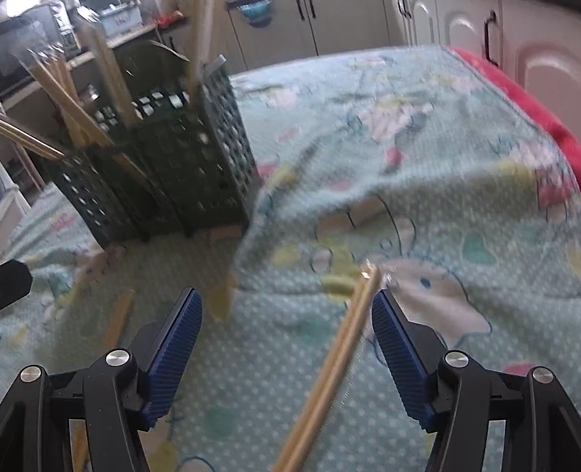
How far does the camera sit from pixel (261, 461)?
5.0 inches
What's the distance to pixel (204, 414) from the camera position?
5.9 inches
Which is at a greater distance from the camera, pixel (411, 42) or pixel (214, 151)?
Pixel (411, 42)
